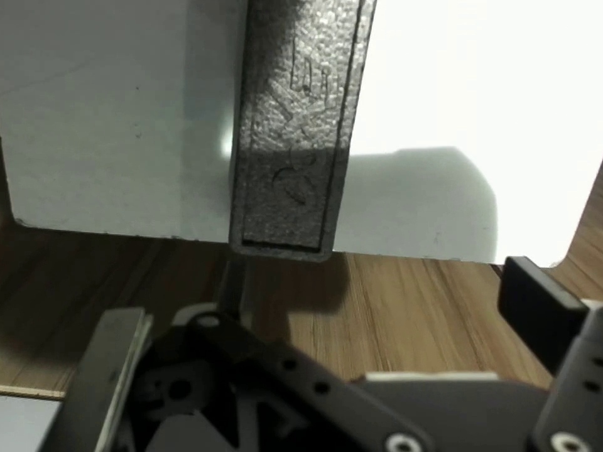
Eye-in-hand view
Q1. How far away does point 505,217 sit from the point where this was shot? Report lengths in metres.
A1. About 0.237 metres.

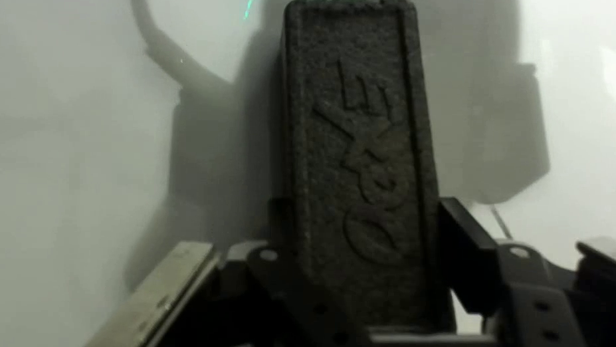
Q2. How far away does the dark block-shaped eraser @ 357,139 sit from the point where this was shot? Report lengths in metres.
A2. About 0.161 metres.

